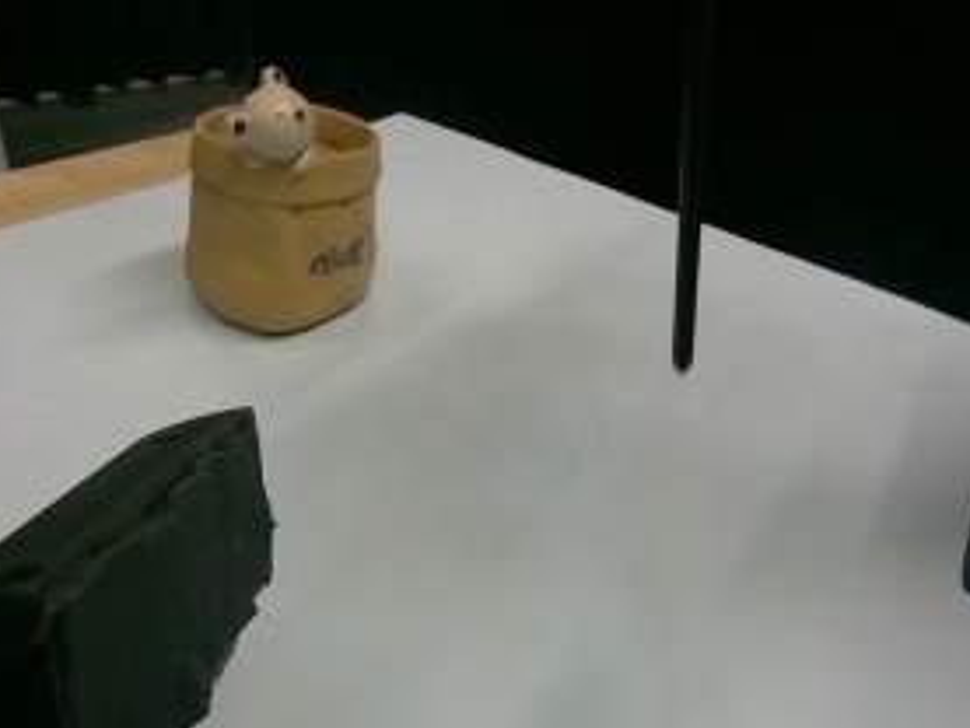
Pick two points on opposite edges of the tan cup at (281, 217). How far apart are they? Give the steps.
True span ≈ 7.4 cm
Endpoints: (191, 214), (373, 222)
Span in the image = sqrt((373 - 191)^2 + (222 - 214)^2) = 182 px
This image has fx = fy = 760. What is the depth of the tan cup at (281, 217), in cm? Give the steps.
Distance = focal length * true span / span in the image = 760 * 7.4 / 182 = 30.9 cm
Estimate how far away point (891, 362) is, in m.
0.428
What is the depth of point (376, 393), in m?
0.316
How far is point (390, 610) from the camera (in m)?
0.233
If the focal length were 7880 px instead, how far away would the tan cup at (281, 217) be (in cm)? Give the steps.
Distance = focal length * true span / span in the image = 7880 * 7.4 / 182 = 320.4 cm
